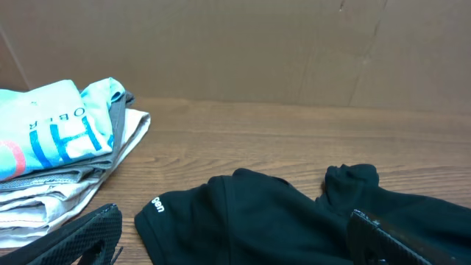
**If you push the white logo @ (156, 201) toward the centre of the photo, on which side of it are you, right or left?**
Left.

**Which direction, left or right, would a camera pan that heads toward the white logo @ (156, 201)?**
Left.

